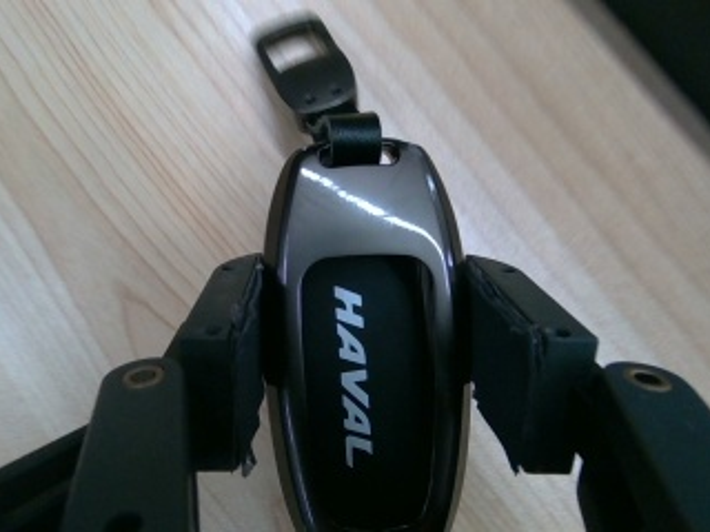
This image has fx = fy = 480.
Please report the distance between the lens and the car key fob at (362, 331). 9.0 cm
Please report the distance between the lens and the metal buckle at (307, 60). 12.4 cm
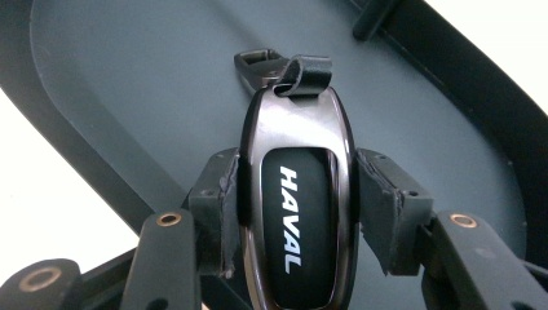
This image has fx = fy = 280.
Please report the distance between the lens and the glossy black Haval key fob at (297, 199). 8.9 cm
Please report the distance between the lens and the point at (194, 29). 14.9 cm
